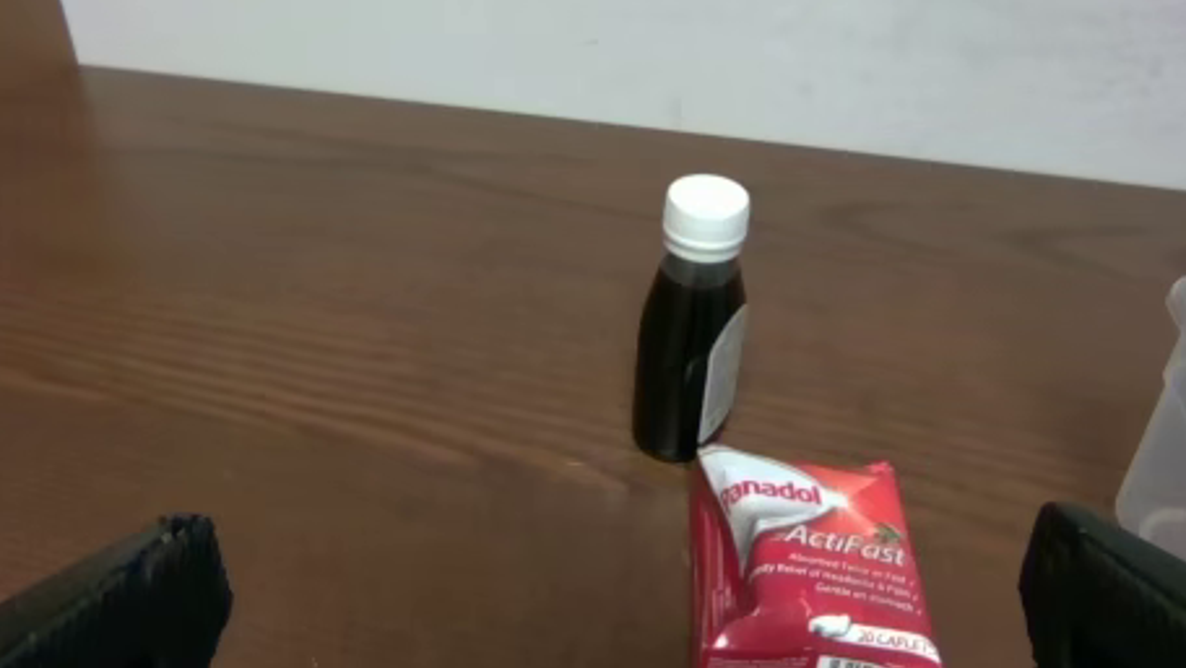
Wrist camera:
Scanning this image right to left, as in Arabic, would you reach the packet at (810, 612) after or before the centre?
before
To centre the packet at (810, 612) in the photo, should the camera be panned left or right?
right
